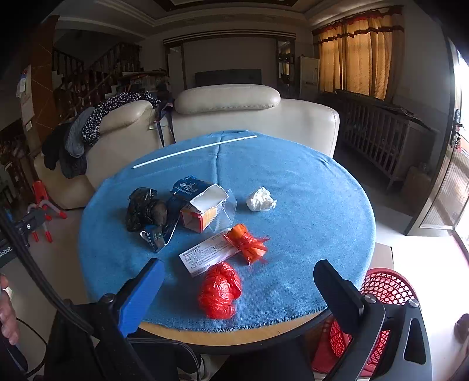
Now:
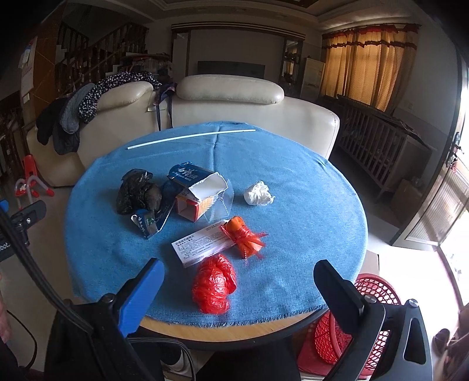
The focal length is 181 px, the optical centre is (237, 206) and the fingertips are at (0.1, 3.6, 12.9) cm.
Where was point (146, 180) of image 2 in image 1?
[151, 198]
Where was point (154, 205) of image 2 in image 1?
[161, 220]
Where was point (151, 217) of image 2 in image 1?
[159, 232]
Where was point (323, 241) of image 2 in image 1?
[328, 240]
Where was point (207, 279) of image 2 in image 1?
[211, 286]
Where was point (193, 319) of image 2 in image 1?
[202, 324]
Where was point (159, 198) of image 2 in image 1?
[165, 213]
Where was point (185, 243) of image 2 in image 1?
[192, 254]
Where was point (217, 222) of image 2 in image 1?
[221, 231]
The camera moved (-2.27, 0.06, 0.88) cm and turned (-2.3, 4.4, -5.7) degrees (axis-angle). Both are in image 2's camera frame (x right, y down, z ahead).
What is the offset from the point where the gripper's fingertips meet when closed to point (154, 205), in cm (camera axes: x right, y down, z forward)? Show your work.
Match in image 1: (161, 220)
Lens distortion: small
With the camera's turn undone = (161, 220) rotated by (2.3, -4.4, 5.7) degrees = (144, 205)
Shift in x = 144 - 154 = -10 px
Pixels from centre = 144 - 237 = -93 px
Depth = (focal length * move right - pixels from centre * move ahead) / shift = (181 * (-2.27) - (-93) * 0.88) / (-10) = (-410.87 - (-81.84)) / (-10) = -329.03 / (-10) = 32.9 cm
Right of the camera ~ -16.3 cm
Down from the camera ~ -0.3 cm
Offset = (right, down, depth) - fingertips = (-16.3, -0.3, 32.9) - (0.1, 3.6, 12.9) = (-16.4, -3.9, 20.0) cm
Between the fingers? no
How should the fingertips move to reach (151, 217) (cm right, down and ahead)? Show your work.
Match in image 1: (159, 232)
Lens distortion: too large to triangulate
Estimated depth ~ 29.6 cm
Right of the camera ~ -15.3 cm
Down from the camera ~ 2.0 cm
Offset = (right, down, depth) - fingertips = (-15.3, 2.0, 29.6) - (0.1, 3.6, 12.9) = (-15.4, -1.6, 16.7) cm
Between the fingers? no
